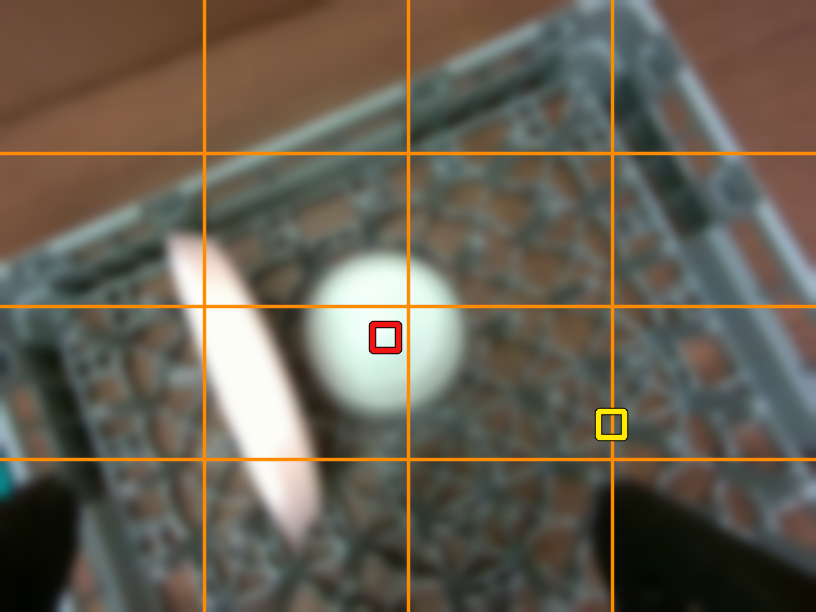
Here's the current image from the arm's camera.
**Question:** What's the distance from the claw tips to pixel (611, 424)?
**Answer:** 36.5 cm.

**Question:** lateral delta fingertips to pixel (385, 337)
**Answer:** 2.9 cm right.

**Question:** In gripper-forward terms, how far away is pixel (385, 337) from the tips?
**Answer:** 22.5 cm.

